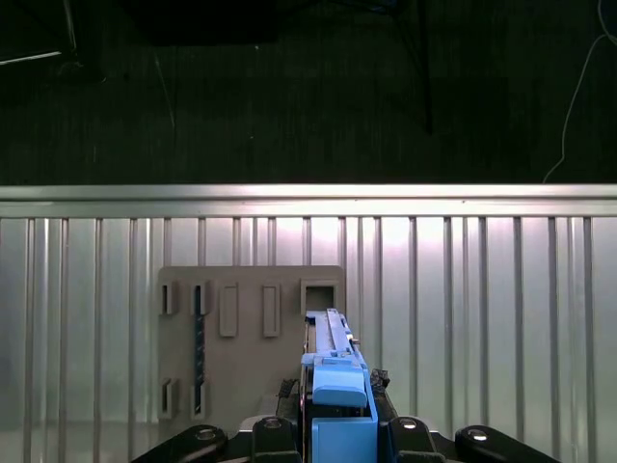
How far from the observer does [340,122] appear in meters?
1.233

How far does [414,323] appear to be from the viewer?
42.7cm

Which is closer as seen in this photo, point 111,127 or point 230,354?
point 230,354

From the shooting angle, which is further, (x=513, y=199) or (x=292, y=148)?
(x=292, y=148)

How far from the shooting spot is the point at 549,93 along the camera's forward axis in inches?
48.70

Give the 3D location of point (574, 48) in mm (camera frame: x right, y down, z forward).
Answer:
(877, -619, 1247)

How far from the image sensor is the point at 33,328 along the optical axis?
0.428m

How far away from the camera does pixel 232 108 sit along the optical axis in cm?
124.1

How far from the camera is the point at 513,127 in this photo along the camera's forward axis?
4.033ft

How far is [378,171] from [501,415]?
0.901 metres

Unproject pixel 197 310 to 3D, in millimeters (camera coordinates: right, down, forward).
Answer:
(-117, 78, 399)

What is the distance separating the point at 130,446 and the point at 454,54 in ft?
4.412

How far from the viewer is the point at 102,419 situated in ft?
1.394

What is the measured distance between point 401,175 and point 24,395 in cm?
107.8

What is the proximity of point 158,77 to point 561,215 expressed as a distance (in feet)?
4.067

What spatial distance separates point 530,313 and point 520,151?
978 mm

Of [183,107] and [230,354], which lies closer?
[230,354]

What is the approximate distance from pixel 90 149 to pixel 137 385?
3.529 ft

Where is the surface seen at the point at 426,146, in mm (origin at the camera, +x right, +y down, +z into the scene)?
(379, -290, 1227)

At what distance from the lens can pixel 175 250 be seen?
1.408 feet

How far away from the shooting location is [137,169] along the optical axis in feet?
4.075
